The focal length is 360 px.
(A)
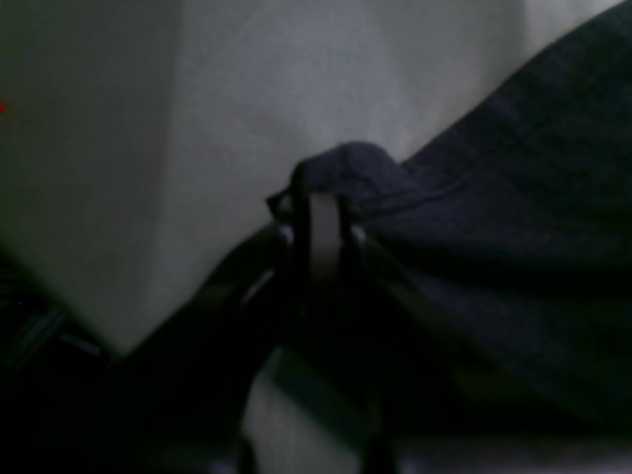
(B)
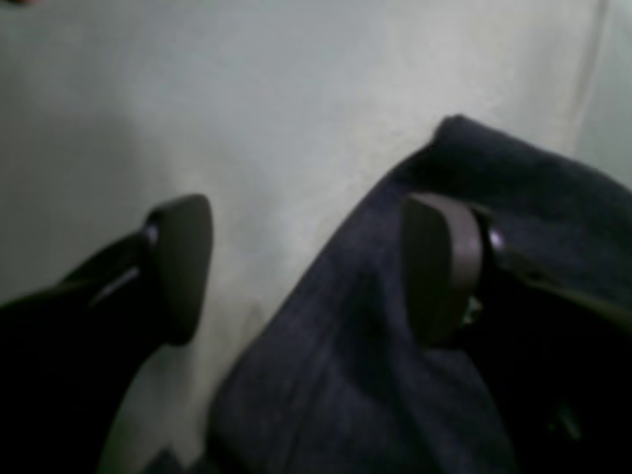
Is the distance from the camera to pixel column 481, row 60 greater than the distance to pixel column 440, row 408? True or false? True
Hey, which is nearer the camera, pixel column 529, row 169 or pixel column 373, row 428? Pixel column 373, row 428
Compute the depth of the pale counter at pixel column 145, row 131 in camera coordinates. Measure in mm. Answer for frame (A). 166 mm
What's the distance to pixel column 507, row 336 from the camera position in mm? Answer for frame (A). 150 mm
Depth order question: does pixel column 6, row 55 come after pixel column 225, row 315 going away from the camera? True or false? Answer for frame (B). True
